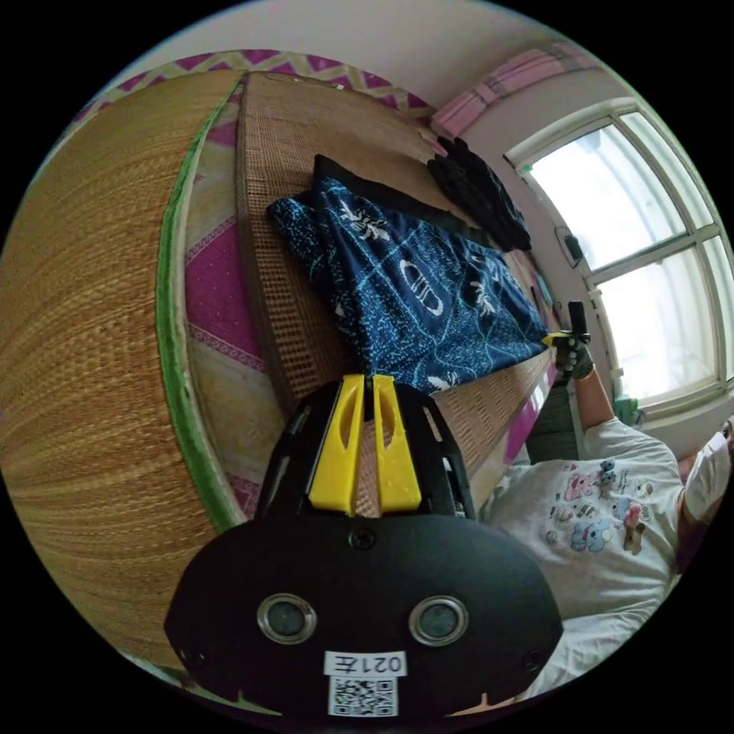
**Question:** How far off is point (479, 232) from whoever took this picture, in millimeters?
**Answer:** Roughly 502 millimetres from the viewpoint.

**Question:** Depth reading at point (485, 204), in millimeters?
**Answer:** 459 millimetres from the camera.

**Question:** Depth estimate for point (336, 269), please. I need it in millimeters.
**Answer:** I'd say 189 millimetres.

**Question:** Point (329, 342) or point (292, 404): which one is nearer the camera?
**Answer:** Pretty sure it's point (292, 404).

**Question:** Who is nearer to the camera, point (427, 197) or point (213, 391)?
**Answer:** Should be point (213, 391).

